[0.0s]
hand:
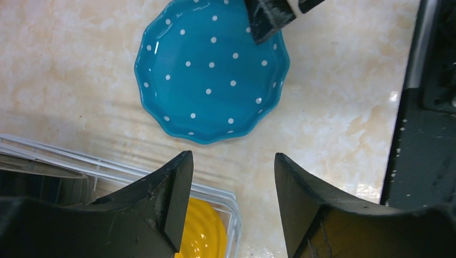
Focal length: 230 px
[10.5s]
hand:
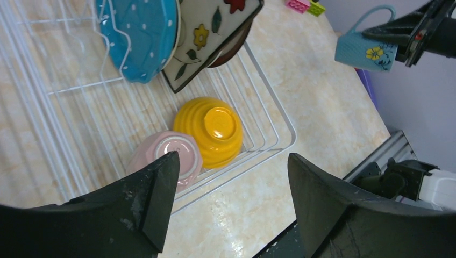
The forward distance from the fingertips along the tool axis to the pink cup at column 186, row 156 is 60 mm.
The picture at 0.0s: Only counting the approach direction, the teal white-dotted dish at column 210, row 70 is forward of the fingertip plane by 175 mm.
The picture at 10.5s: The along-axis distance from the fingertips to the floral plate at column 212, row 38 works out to 211 mm.
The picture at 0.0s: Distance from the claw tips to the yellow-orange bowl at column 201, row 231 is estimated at 145 mm.
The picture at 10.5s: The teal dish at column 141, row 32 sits 249 mm from the gripper's fingertips.
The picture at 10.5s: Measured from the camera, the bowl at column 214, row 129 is 354 mm away.
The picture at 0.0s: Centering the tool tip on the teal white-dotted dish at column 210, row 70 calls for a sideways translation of 29 mm to the left.
